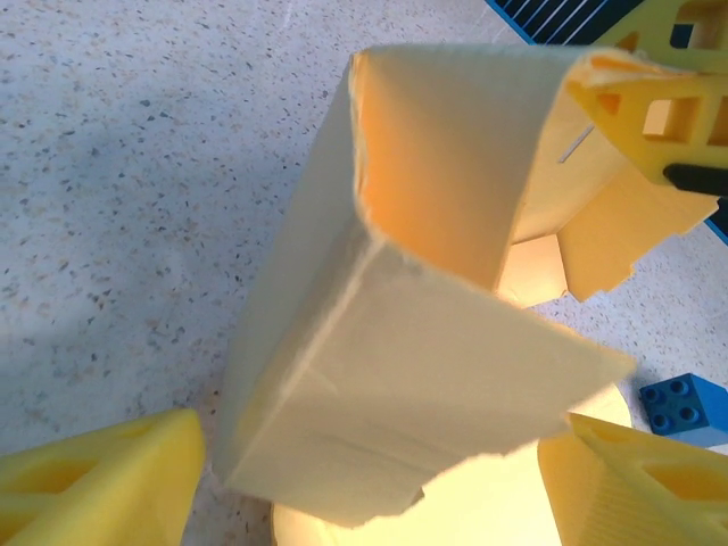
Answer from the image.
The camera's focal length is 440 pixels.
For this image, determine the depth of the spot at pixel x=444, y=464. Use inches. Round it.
About 3 inches

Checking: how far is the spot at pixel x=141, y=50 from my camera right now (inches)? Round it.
About 8 inches

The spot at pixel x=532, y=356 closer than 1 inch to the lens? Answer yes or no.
No

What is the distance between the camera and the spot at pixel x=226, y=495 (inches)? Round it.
About 5 inches

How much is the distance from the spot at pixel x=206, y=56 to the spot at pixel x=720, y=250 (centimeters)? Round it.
About 59 centimeters

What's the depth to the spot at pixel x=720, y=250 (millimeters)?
About 519 millimeters

